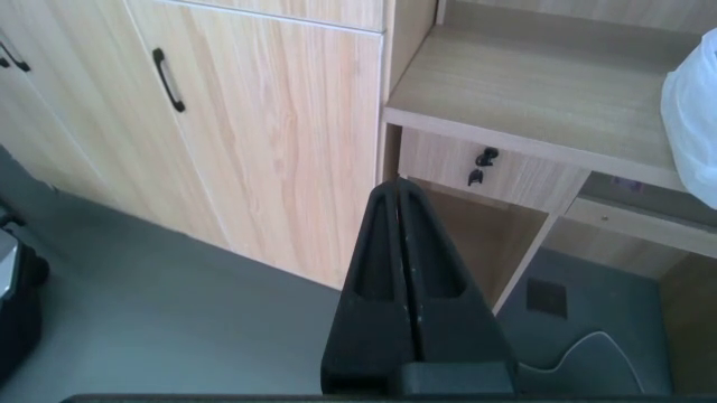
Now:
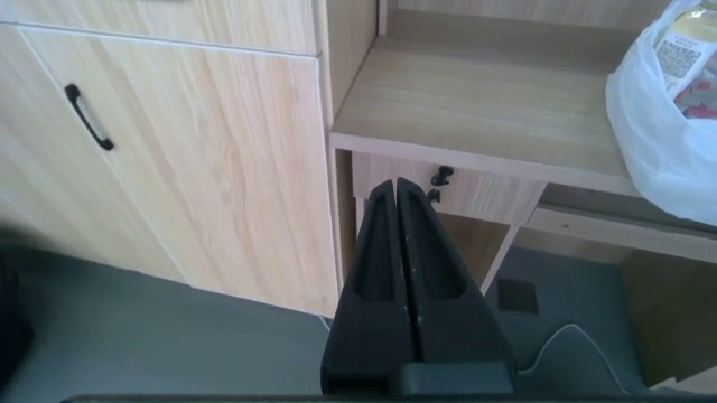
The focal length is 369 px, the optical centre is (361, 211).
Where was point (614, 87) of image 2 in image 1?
[671, 84]
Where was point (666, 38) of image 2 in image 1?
out of view
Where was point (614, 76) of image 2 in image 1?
[673, 74]
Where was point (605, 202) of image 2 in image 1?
[649, 197]
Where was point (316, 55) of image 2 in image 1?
[381, 32]
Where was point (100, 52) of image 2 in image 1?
[187, 19]
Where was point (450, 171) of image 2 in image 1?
[495, 153]
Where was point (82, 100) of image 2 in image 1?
[165, 63]
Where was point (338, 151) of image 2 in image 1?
[390, 126]
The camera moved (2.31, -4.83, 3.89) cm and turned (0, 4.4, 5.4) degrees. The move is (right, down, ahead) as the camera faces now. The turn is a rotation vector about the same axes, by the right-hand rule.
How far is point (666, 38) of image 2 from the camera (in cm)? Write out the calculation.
Match in image 1: out of view, so can't triangulate
Estimated depth ≈ 50.2 cm
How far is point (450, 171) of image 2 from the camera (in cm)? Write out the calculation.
Match in image 1: (495, 153)
Lens distortion: small
With the camera's turn undone = (495, 153) rotated by (0, -4.4, -5.4) degrees = (458, 144)
Shift in y = 144 - 171 = -27 px
Pixels from centre = 144 - 211 = -67 px
Depth = (focal length × move down - pixels from centre × move ahead) / shift = (369 × (-4.83) - (-67) × 3.89) / (-27) = (-1782.27 - (-260.63)) / (-27) = -1521.64 / (-27) = 56.4 cm
